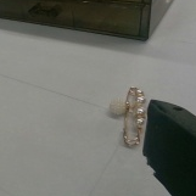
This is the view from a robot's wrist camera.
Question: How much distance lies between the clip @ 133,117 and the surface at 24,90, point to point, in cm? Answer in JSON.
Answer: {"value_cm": 10}

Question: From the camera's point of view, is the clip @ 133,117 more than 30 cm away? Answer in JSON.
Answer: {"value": false}

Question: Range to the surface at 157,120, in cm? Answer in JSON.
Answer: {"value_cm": 10}

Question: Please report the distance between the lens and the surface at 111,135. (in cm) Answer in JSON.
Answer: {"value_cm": 19}

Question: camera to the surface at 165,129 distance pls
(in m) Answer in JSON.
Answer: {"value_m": 0.09}

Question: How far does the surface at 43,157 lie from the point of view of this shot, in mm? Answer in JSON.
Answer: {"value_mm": 176}

